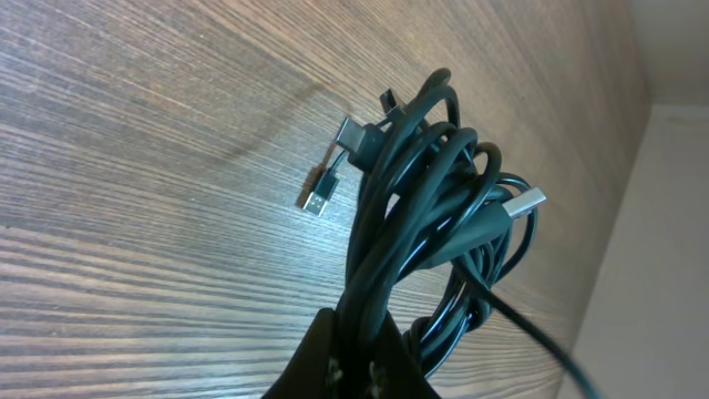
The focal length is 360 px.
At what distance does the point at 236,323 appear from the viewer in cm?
22.1

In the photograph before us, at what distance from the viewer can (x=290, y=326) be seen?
0.250 meters

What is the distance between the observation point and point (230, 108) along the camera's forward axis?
0.192 m

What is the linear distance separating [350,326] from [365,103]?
196mm

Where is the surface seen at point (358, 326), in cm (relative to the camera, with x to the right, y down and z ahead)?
(0.1, 2.9, 8.3)

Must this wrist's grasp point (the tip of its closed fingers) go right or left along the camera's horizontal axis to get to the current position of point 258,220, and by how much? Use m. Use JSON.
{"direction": "left", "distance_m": 0.057}

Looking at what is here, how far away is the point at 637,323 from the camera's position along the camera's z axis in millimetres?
711

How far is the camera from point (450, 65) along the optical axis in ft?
1.002

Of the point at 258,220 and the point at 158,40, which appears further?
the point at 258,220

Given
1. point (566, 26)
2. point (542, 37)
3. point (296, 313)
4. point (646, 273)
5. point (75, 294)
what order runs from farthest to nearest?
1. point (646, 273)
2. point (566, 26)
3. point (542, 37)
4. point (296, 313)
5. point (75, 294)

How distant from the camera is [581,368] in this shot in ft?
2.470

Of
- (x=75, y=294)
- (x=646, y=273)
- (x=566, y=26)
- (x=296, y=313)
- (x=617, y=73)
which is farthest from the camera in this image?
(x=646, y=273)

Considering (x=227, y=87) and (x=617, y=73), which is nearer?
(x=227, y=87)

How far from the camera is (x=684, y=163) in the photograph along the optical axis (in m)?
0.733

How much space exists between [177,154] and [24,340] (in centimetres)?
10.3

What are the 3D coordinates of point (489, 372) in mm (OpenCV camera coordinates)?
(186, 240, 497)

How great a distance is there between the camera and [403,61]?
0.269 m

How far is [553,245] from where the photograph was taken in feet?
1.827

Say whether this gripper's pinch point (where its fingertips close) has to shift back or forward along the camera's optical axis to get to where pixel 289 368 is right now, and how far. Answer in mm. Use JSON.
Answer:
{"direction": "back", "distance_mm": 33}

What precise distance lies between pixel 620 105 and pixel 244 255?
717mm

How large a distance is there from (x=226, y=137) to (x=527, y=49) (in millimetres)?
344

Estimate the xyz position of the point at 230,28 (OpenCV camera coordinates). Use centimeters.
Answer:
(-6.4, -8.9, 18.4)

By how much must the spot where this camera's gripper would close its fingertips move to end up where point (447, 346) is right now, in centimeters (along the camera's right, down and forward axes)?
(3.5, 2.1, 3.9)

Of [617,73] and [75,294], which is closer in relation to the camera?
[75,294]

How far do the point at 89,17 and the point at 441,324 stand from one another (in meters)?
0.188

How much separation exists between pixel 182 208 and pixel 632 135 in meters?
0.860

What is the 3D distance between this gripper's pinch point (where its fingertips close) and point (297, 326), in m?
0.172
